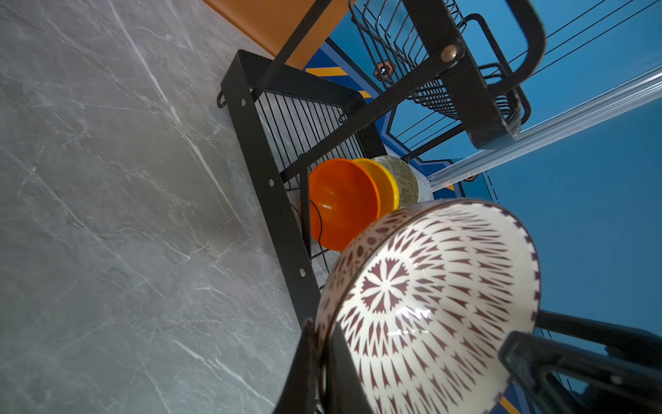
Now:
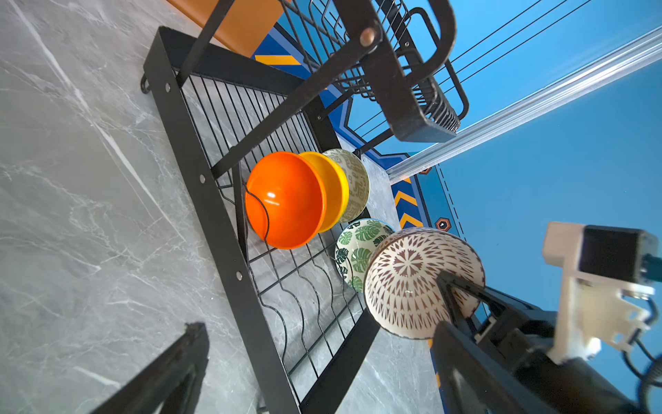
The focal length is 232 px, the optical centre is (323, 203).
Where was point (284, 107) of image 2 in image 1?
[355, 118]
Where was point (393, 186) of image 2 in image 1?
[435, 193]
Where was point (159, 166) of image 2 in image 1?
[231, 171]
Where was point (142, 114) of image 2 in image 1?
[218, 125]
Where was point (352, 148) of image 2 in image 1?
[396, 155]
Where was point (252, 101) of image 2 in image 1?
[306, 112]
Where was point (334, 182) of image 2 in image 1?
[386, 187]
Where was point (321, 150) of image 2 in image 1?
[368, 157]
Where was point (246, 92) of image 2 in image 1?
[299, 103]
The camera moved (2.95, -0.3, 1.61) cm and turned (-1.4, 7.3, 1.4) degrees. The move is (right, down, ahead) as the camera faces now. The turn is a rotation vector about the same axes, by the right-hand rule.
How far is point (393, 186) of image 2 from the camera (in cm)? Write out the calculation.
In image 1: (435, 193)
Lens distortion: small
With the camera's turn undone = (435, 193) rotated by (1.4, -7.3, -1.4) degrees = (400, 186)
Disparity in x = 400 − 393 = 7 px, too small to triangulate
Depth ≈ 86.6 cm
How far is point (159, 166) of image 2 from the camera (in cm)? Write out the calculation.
In image 1: (231, 171)
Lens distortion: small
With the camera's turn undone = (231, 171) rotated by (1.4, -7.3, -1.4) degrees = (193, 166)
Disparity in x = 193 − 159 = 34 px
Pixels from centre = 193 − 323 = -130 px
Depth = (focal length × move right − pixels from centre × move ahead) / disparity = (232 × 2.95 − (-130) × 1.61) / 34 = (684.4 − (-209.3)) / 34 = 893.7 / 34 = 26.3 cm
